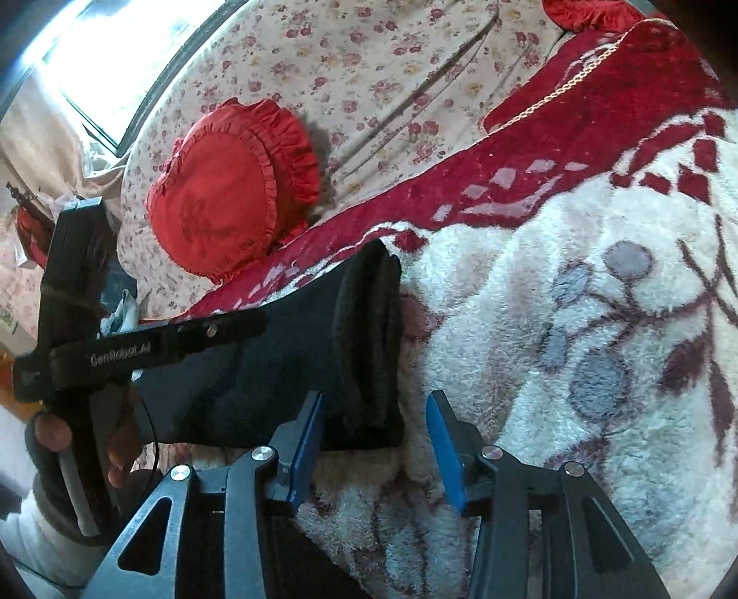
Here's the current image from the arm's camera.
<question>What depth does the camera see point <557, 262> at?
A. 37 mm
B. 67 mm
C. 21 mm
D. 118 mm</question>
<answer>D</answer>
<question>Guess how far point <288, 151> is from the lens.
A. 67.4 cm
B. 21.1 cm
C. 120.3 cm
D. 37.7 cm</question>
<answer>D</answer>
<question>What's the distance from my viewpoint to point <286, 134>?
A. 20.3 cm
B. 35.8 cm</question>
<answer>B</answer>
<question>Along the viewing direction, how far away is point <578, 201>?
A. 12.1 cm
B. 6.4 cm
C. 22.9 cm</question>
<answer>A</answer>
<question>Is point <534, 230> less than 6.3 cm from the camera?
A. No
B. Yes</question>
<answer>A</answer>
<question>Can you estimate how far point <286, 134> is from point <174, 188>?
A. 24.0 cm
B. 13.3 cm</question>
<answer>A</answer>
